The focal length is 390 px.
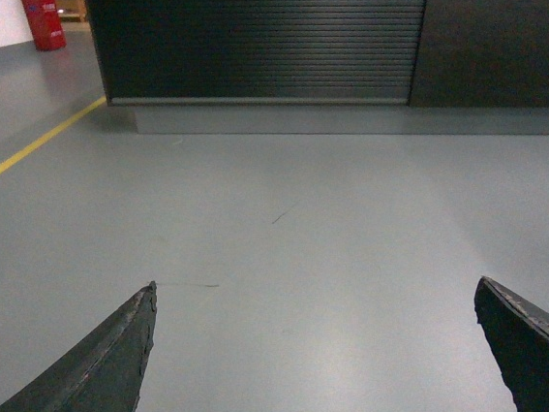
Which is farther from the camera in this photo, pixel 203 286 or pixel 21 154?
pixel 21 154

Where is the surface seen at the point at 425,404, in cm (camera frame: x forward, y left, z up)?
(68.0, -26.7, -35.1)

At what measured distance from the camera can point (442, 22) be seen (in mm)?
1499

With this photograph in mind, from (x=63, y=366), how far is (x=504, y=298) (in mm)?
100

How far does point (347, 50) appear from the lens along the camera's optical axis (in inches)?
61.62

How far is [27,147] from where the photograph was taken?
1.755 meters

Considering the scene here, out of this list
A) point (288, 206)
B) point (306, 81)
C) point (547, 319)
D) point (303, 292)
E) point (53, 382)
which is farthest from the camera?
point (306, 81)

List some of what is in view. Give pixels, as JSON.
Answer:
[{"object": "plain dark panel", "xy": [496, 35]}]

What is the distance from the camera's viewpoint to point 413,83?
1.613 meters

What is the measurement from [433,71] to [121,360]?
175.7 cm

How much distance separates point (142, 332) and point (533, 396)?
0.084 m

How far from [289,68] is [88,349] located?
164.7cm

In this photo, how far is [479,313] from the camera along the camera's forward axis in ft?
0.308

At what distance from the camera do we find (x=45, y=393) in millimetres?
67

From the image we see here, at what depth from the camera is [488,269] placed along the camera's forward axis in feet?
3.214

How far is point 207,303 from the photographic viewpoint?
89.2cm

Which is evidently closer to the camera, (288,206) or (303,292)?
(303,292)

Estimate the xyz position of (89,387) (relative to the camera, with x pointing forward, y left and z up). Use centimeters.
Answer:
(7.0, 3.3, -3.3)
